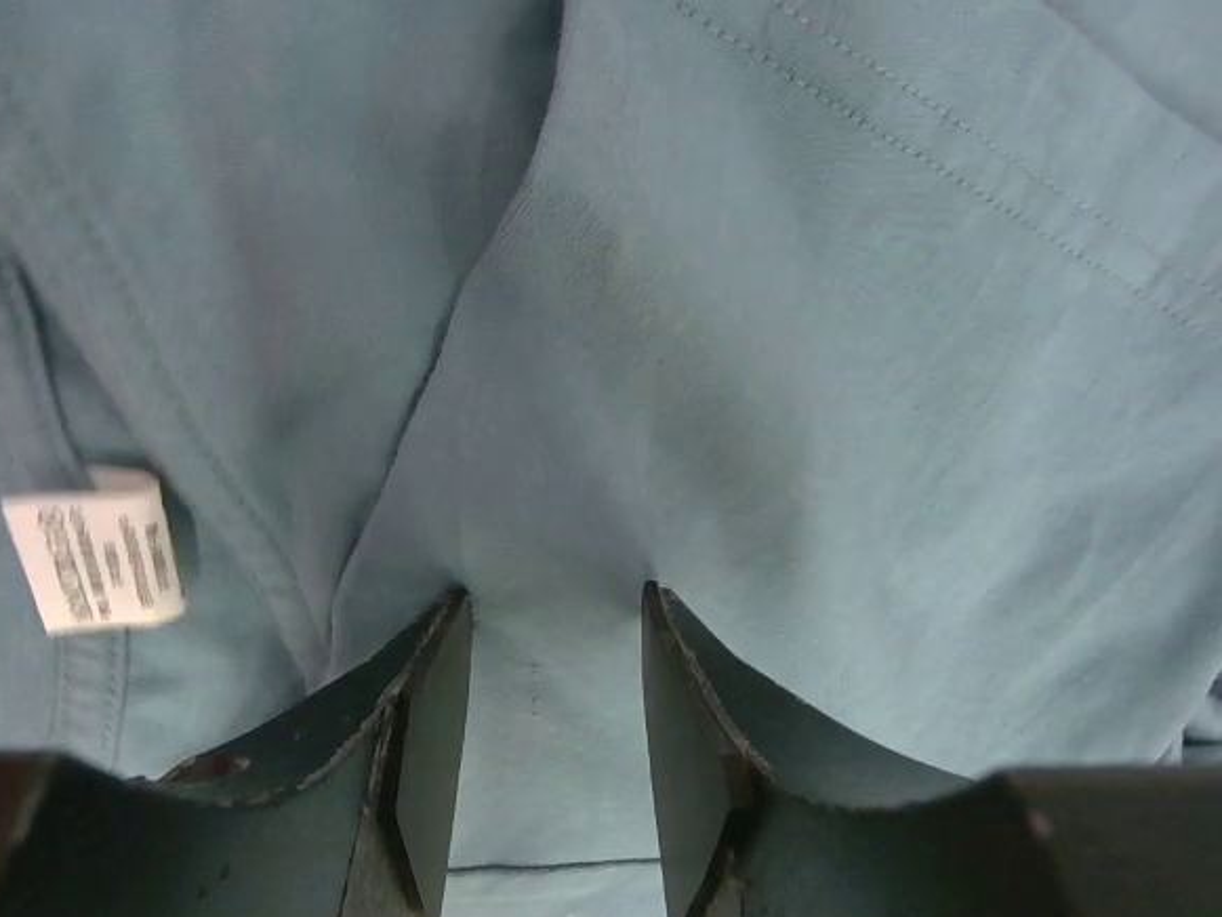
### Planning a pinch grasp on the white label at (97,558): how wide is it?
Something like 2.2 centimeters.

### What's the depth of the blue-grey cloth at (804,314) in this frame?
The depth is 14.0 centimeters.

### What's the length of the vector from the blue-grey cloth at (804,314) to the white label at (97,558)?
About 12.2 centimeters, straight-line.

